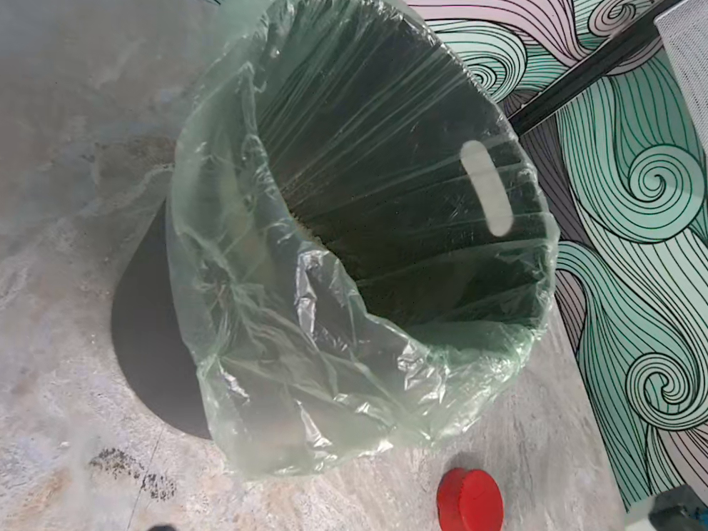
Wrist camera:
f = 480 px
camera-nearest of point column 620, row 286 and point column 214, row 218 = Point column 214, row 218.
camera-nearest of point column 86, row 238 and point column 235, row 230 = Point column 235, row 230.
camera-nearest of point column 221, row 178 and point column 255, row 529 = Point column 221, row 178.
